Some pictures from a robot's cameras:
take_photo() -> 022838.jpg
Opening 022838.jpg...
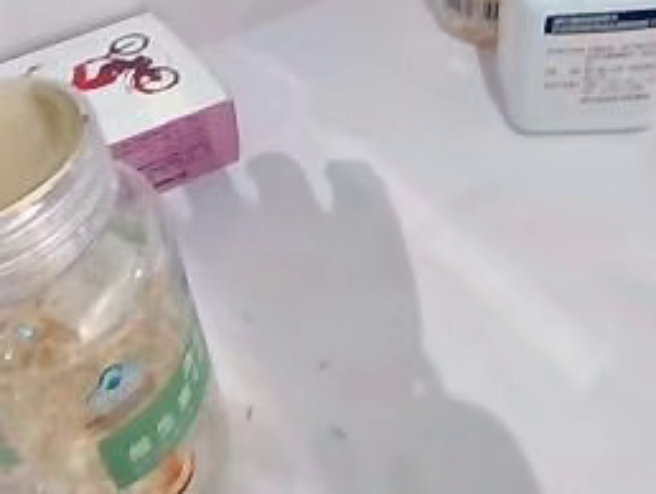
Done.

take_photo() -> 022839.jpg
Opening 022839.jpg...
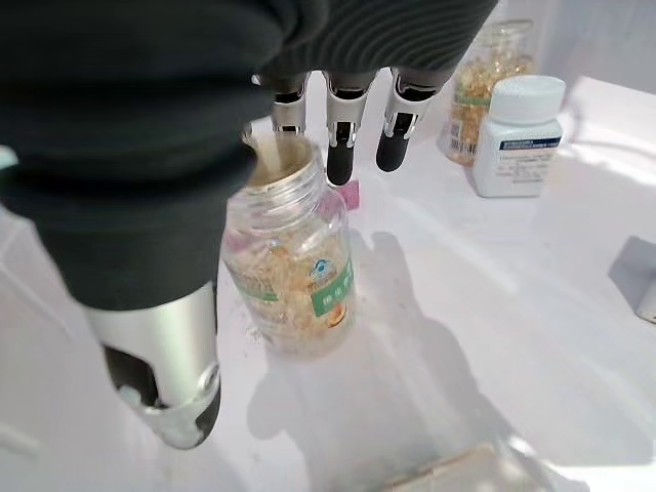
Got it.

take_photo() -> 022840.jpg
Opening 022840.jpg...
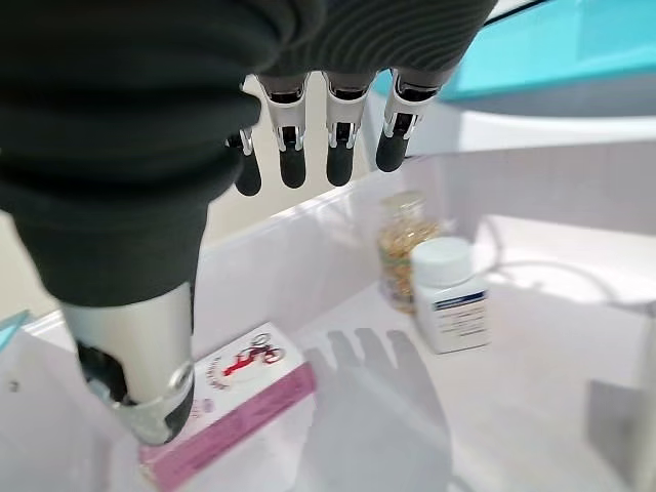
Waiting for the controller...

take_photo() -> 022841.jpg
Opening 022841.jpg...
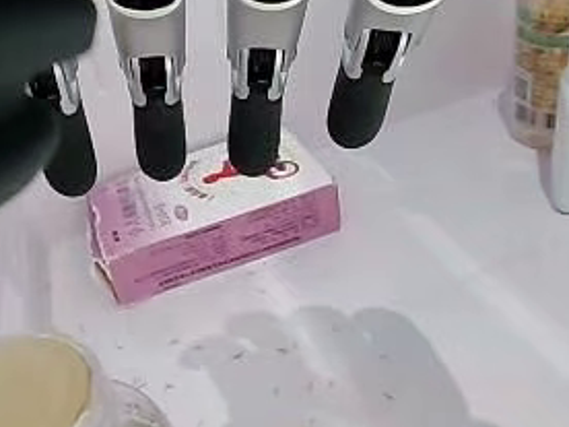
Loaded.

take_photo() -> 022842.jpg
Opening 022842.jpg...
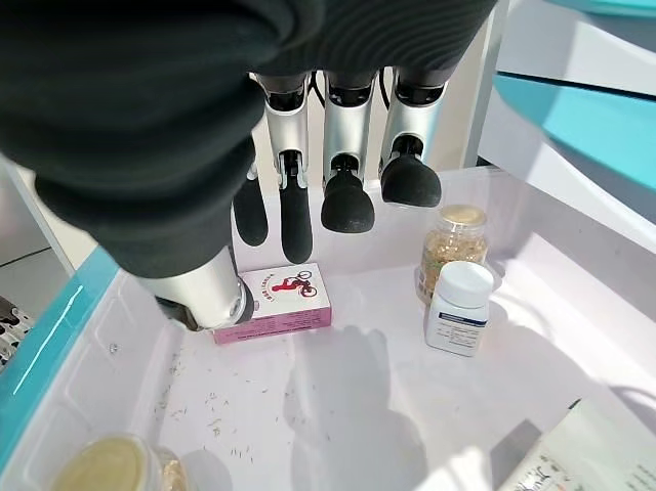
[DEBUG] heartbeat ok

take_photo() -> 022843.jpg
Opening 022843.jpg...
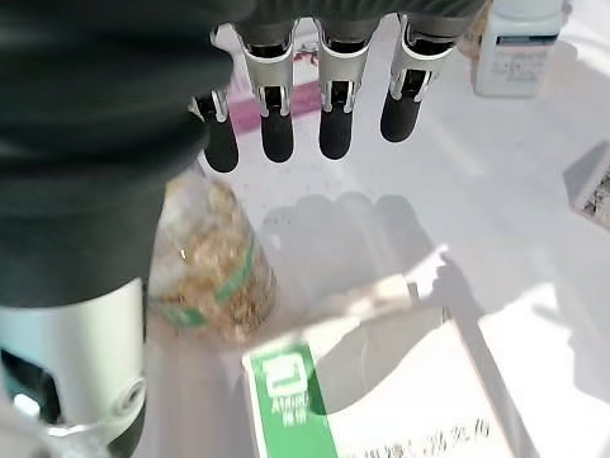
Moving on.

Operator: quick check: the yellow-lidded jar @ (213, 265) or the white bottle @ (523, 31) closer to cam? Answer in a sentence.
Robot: Between the yellow-lidded jar @ (213, 265) and the white bottle @ (523, 31), the one more in the foreground is the yellow-lidded jar.
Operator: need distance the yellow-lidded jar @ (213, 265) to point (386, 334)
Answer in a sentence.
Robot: Between the yellow-lidded jar @ (213, 265) and point (386, 334), the distance is 0.072 m.
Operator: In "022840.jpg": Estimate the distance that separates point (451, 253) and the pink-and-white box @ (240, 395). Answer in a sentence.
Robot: The distance from point (451, 253) to the pink-and-white box @ (240, 395) is 0.165 m.
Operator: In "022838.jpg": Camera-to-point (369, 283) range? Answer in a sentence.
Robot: Along the camera's viewing axis, point (369, 283) is 0.215 m out.
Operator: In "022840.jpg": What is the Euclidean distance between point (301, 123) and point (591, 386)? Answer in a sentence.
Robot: Measured point to point, point (301, 123) and point (591, 386) are 0.201 m apart.
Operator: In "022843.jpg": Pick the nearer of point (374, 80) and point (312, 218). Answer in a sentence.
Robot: Looking at point (374, 80) and point (312, 218), the camera sits closer to point (312, 218).
